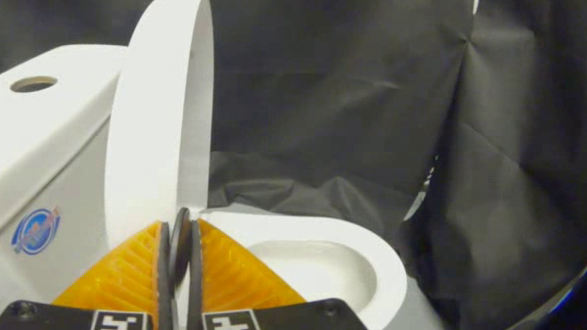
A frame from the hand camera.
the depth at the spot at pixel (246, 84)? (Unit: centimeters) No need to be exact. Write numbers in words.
Ninety-five centimetres.
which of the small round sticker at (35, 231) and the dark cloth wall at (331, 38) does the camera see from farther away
The dark cloth wall.
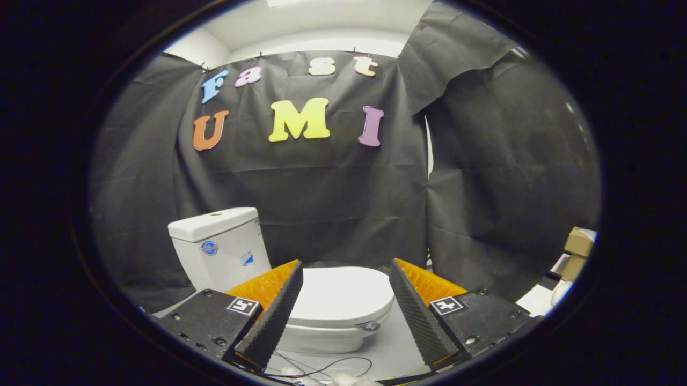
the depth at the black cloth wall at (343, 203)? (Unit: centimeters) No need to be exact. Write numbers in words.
One hundred thirteen centimetres.
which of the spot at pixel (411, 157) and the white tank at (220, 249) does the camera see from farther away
The spot at pixel (411, 157).
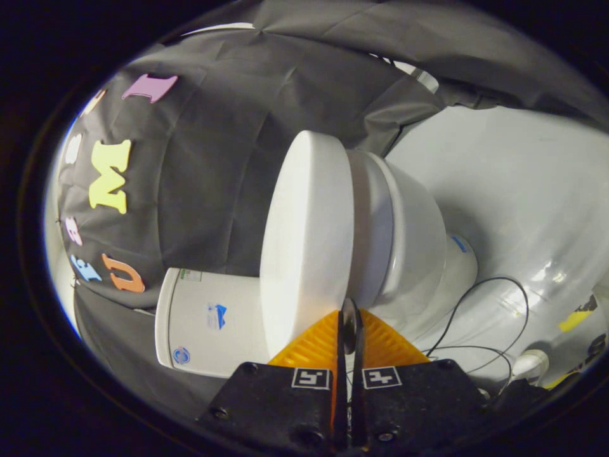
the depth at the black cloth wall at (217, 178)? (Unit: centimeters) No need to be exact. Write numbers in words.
Eighty-six centimetres.
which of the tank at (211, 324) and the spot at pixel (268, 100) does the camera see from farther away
The spot at pixel (268, 100).
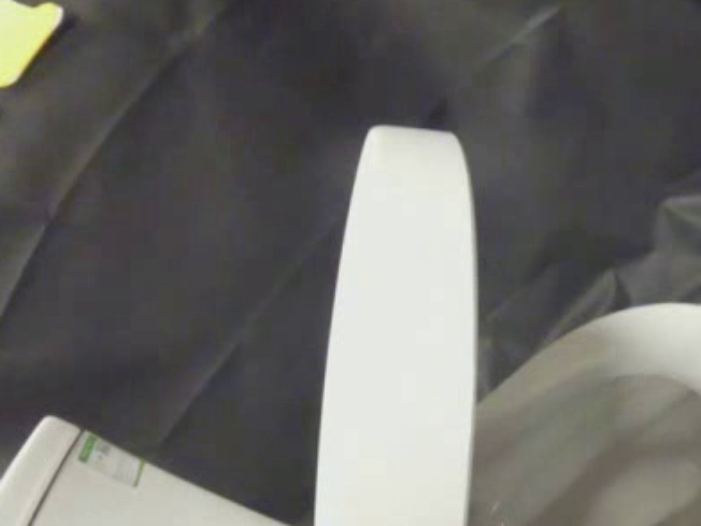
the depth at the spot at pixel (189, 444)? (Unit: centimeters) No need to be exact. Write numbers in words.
One hundred six centimetres.
